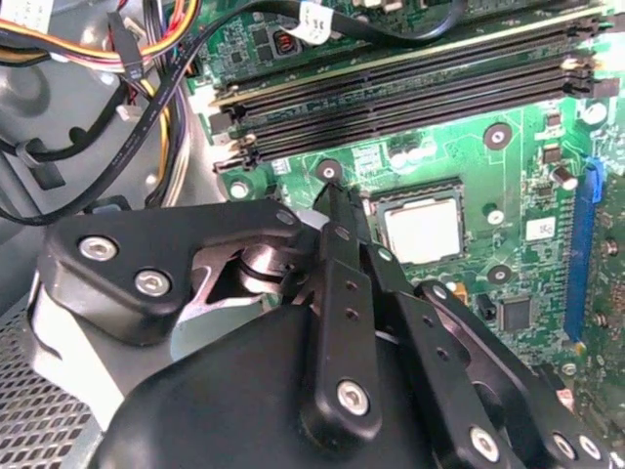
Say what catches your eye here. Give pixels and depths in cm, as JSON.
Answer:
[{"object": "board", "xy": [469, 156], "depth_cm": 17.5}, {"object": "socket", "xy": [422, 230], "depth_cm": 18.6}, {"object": "memory sticks", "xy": [410, 82], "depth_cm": 15.9}]

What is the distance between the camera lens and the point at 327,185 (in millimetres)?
160

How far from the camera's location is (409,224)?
0.185 m

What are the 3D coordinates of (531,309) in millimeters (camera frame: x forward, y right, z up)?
(215, 123, -43)

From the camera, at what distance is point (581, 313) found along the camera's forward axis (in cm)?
20.0

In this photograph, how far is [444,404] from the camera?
0.071 meters

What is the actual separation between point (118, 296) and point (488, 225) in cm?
17.4

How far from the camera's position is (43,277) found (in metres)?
0.069

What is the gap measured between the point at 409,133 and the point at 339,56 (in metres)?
0.046

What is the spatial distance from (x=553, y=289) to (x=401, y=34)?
0.164 m

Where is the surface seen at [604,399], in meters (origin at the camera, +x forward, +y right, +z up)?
(0.198, 0.151, -0.086)

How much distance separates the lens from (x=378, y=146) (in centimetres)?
17.4

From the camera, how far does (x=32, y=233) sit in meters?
0.207

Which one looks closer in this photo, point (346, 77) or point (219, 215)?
point (219, 215)

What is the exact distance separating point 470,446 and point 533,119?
0.149 metres

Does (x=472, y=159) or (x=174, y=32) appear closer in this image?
(x=174, y=32)

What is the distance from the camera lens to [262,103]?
0.160 m

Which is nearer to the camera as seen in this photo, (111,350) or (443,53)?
(111,350)
